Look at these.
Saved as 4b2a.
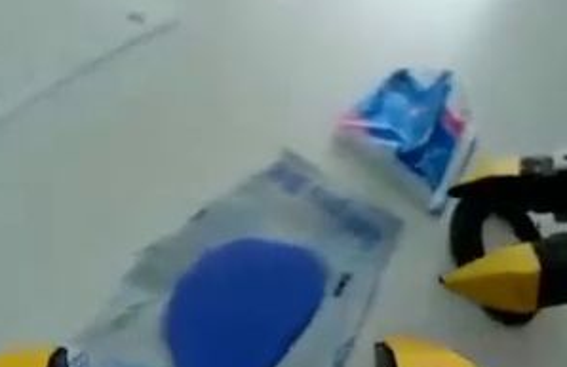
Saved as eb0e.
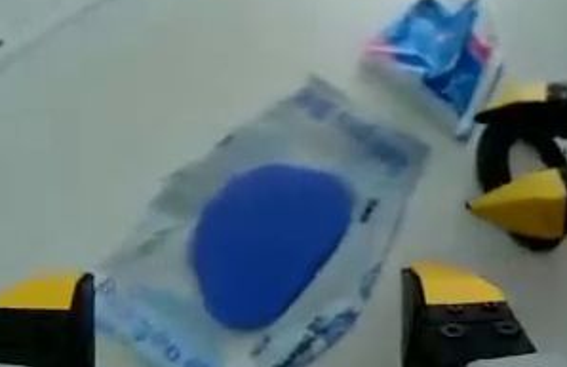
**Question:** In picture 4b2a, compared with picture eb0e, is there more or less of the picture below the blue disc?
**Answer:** Less.

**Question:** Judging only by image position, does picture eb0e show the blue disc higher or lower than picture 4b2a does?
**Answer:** Higher.

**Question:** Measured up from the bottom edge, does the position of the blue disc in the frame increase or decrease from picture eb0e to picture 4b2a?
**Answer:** Decrease.

